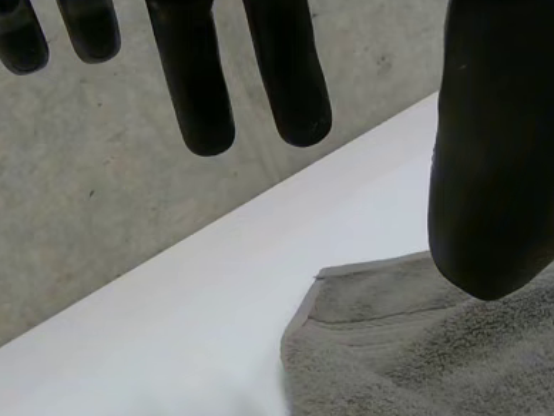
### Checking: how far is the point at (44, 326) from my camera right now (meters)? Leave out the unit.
0.591

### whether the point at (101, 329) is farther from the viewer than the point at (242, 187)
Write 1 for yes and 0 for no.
0

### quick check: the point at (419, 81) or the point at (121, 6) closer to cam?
point at (121, 6)

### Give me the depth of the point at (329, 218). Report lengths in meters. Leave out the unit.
0.550

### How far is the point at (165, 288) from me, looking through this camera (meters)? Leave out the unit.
0.556

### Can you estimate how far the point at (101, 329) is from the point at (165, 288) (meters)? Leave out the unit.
0.073

